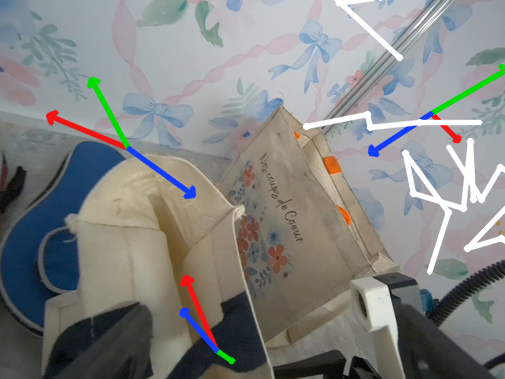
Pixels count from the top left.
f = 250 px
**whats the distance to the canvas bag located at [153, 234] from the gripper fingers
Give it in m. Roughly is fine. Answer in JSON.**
{"value_m": 0.12}

